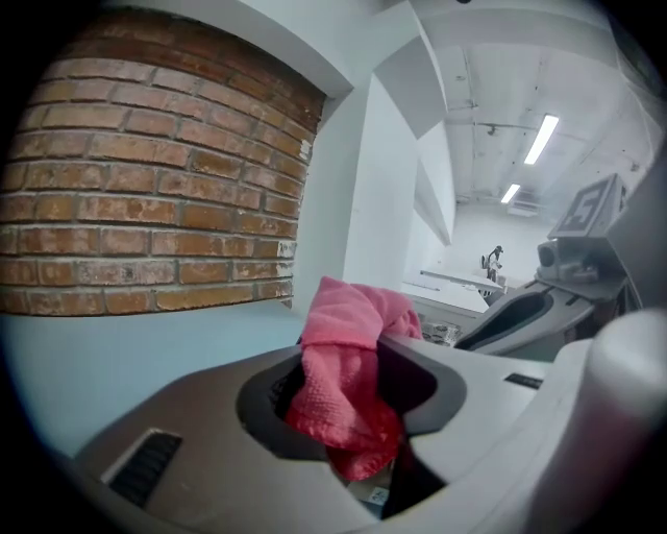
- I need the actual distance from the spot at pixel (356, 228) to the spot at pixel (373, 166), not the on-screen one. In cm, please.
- roughly 17.5 cm
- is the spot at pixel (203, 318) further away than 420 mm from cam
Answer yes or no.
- no
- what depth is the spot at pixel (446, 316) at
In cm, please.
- roughly 53.2 cm
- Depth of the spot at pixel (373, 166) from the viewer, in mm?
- roughly 361 mm
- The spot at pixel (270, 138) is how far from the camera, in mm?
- roughly 319 mm
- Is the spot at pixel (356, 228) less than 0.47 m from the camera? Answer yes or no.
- yes
